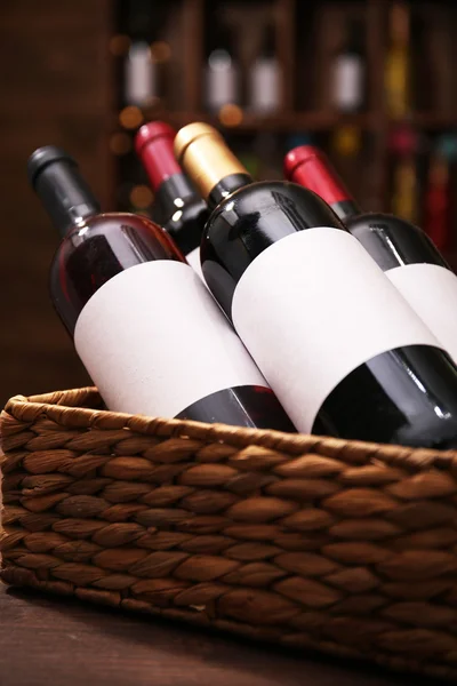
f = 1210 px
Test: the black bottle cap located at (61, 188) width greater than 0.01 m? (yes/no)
yes

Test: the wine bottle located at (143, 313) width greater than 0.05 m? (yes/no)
yes

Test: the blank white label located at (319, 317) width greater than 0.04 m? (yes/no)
yes

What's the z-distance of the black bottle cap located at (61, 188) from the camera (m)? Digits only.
0.809

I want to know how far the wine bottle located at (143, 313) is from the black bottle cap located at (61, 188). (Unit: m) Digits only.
0.162

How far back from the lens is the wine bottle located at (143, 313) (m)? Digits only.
0.688

